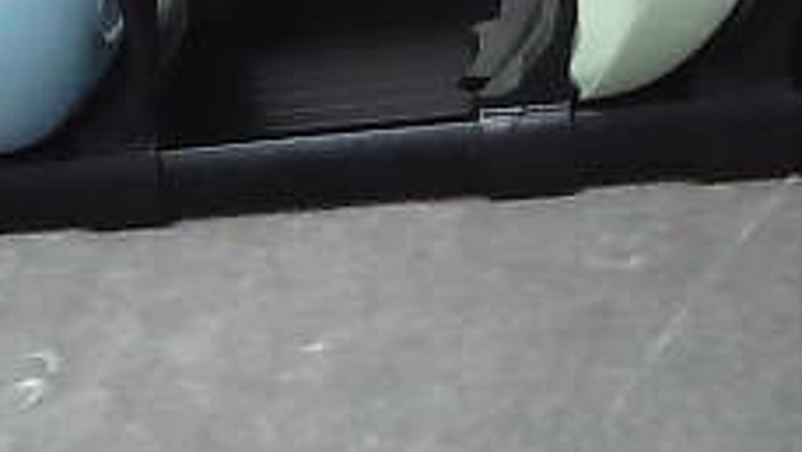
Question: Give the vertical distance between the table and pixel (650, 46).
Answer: Relative to the table, the height of pixel (650, 46) is 1.5 inches.

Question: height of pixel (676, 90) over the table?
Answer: Relative to the table, the height of pixel (676, 90) is 0.8 inches.

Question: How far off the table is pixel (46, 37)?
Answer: Pixel (46, 37) is 2.6 inches above the table.

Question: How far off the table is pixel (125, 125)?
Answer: Pixel (125, 125) is 1.0 inches above the table.

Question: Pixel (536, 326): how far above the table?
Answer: Relative to the table, the height of pixel (536, 326) is 0.0 inches.

